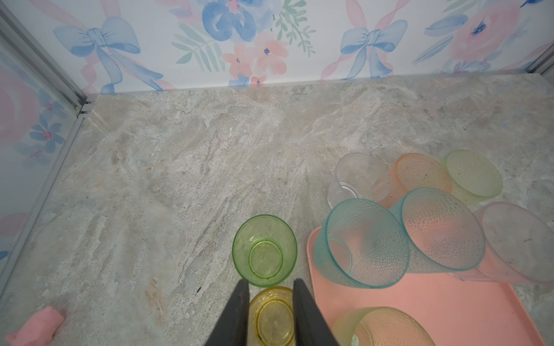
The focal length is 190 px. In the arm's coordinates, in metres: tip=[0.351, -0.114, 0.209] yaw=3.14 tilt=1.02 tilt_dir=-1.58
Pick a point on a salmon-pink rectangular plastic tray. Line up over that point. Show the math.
Salmon-pink rectangular plastic tray: at (476, 314)
Going straight down, the gripper lands at: (269, 299)
Error right in the image ≈ 0.275 m
Error up in the image ≈ -0.018 m
Image right, in the arm's axes = (cos(yaw), sin(yaw)) = (cos(3.14), sin(3.14)) = (-1.000, 0.002)
Image up, in the arm's axes = (-sin(yaw), cos(yaw)) = (-0.002, -1.000)
Move = error right × image right + error up × image up = 0.275 × (-1.000, 0.002) + (-0.018) × (-0.002, -1.000) = (-0.275, 0.019) m
Goal = tip + move = (0.351, -0.114) + (-0.275, 0.019) = (0.076, -0.095) m
Length of the move = √((-0.275)² + 0.019²) = 0.276 m
Lined up already (within 0.02 m)? 0.276 ≥ 0.02, so no
